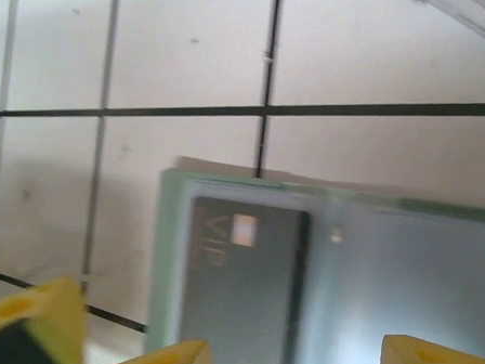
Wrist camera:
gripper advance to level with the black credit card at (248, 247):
67mm
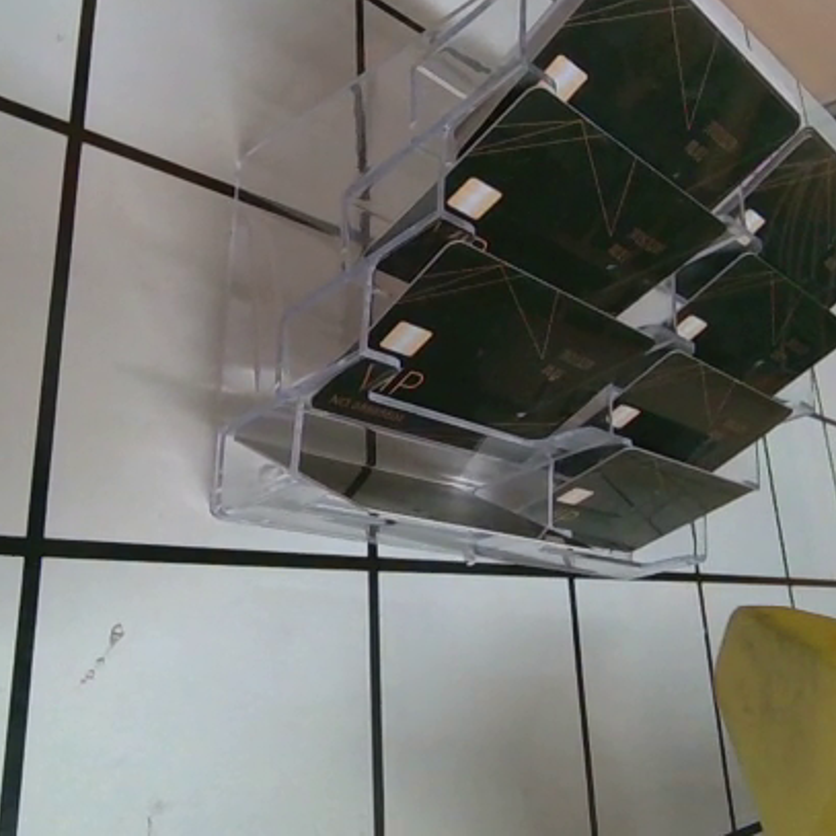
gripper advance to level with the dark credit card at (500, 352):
113mm
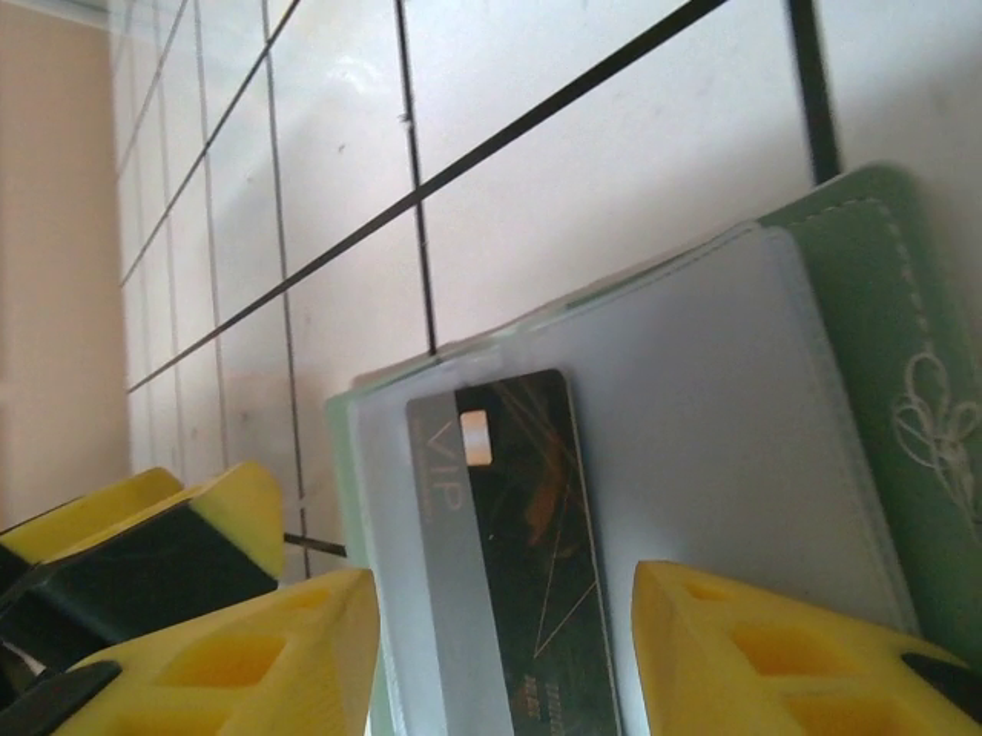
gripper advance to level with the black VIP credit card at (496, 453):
34mm
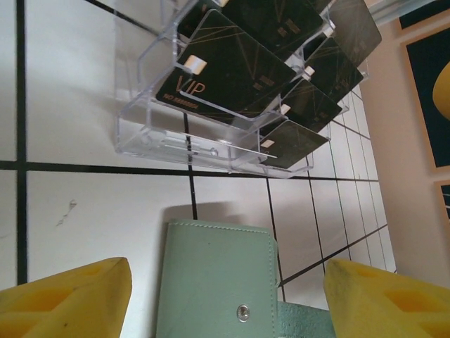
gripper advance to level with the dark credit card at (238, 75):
104mm
